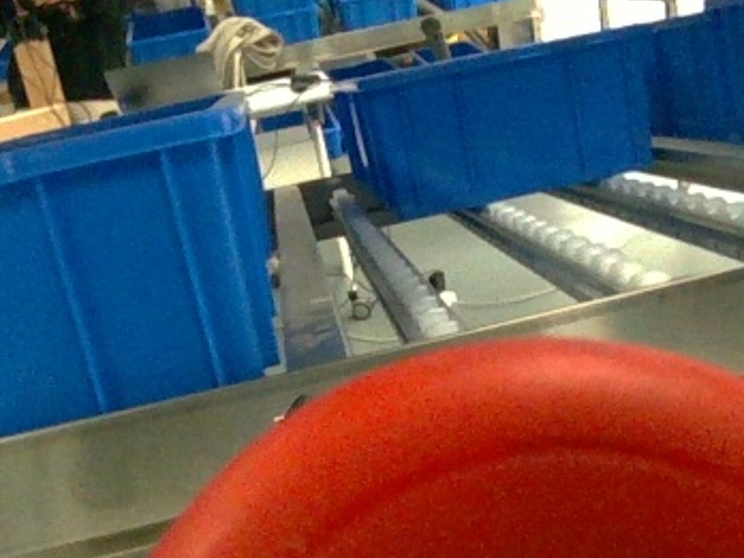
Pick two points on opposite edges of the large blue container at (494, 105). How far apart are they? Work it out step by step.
Real span ≈ 16.4 cm
Edges: (485, 54), (512, 194)
Span in pixels = √((512 - 485)² + (194 - 54)²) = 143 px
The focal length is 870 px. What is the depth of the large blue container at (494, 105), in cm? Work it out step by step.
Distance = focal length · real span / span in pixels = 870 · 16.4 / 143 = 99.8 cm
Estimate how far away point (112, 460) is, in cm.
45.4
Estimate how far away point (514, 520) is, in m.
0.082
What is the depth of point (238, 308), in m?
0.466
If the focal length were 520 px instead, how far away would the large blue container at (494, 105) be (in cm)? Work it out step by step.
Distance = focal length · real span / span in pixels = 520 · 16.4 / 143 = 59.6 cm
